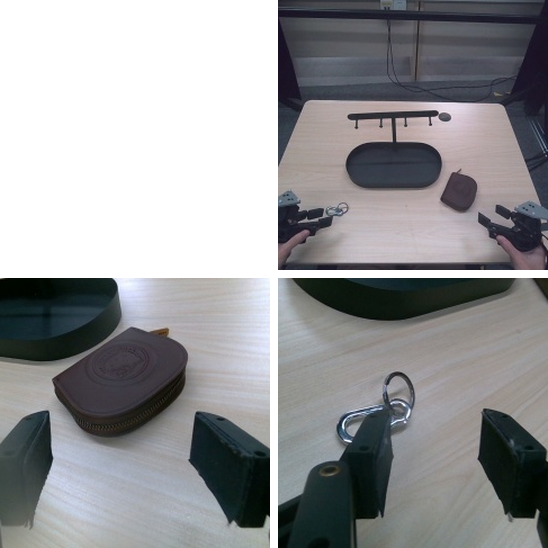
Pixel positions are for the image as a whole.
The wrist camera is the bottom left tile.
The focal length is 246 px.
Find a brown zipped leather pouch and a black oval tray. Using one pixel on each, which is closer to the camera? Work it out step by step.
Brown zipped leather pouch: pixel (126, 376), depth ≈ 19.4 cm
Black oval tray: pixel (87, 331), depth ≈ 26.0 cm
Comparison: 19.4 < 26.0
Closer to the camera: brown zipped leather pouch
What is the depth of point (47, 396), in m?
0.240
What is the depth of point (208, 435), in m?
0.087
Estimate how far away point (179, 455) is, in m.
0.170
